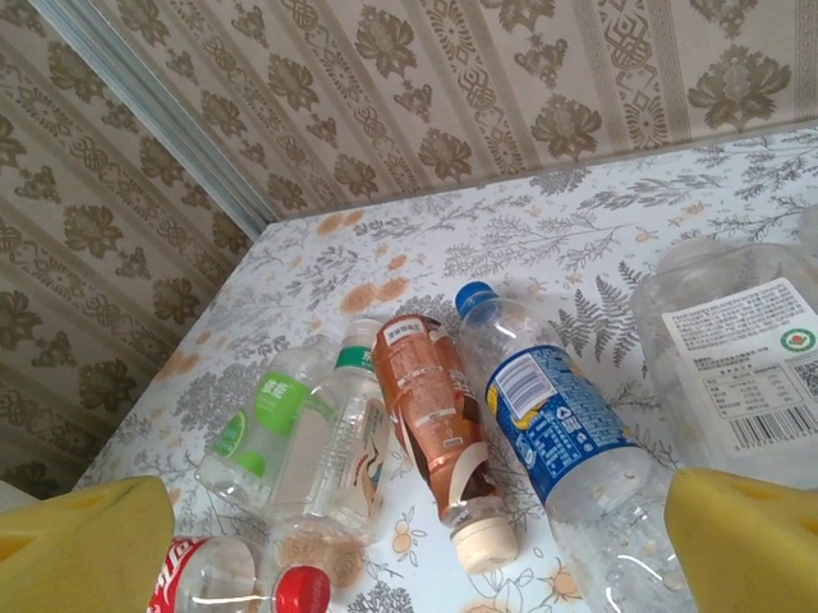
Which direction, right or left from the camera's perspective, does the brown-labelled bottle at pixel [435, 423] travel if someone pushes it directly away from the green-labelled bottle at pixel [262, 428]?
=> Right.
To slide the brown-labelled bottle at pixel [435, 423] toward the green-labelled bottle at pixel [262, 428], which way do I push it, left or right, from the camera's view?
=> Left.
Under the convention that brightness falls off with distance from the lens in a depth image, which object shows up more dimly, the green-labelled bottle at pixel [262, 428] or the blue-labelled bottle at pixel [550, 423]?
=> The green-labelled bottle.
